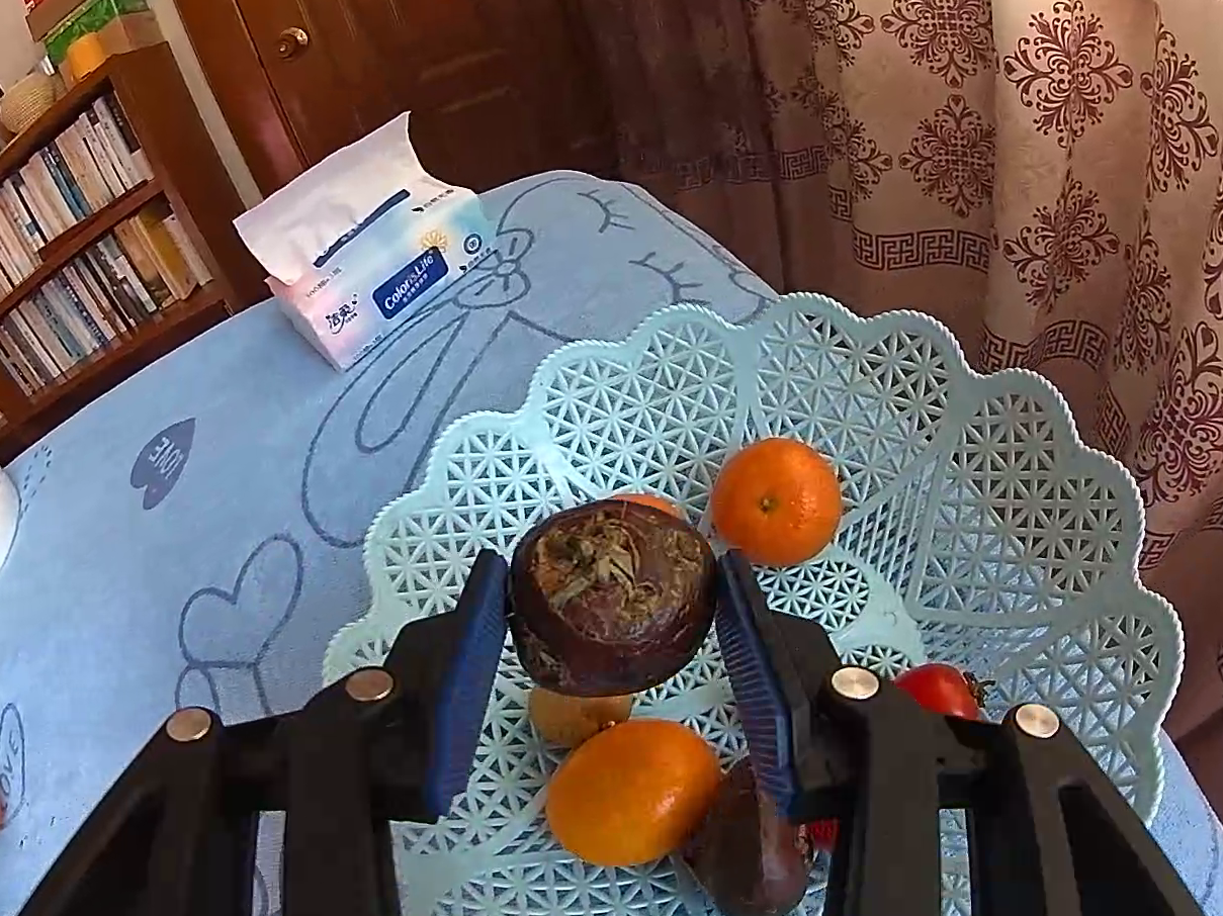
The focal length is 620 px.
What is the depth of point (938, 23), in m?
0.48
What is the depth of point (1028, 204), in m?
0.40
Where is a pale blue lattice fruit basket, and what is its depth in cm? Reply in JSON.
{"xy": [986, 545], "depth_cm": 15.8}
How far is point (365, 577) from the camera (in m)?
0.23
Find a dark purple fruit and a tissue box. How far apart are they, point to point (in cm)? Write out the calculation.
Dark purple fruit: at (610, 581), depth: about 10.4 cm
Tissue box: at (368, 240), depth: about 33.2 cm
Difference in the image plane: about 18.8 cm
Depth difference = 33.2 - 10.4 = 22.8 cm
Total distance = sqrt(difference in the image plane^2 + depth difference^2) = sqrt(18.8^2 + 22.8^2) = 29.6 cm
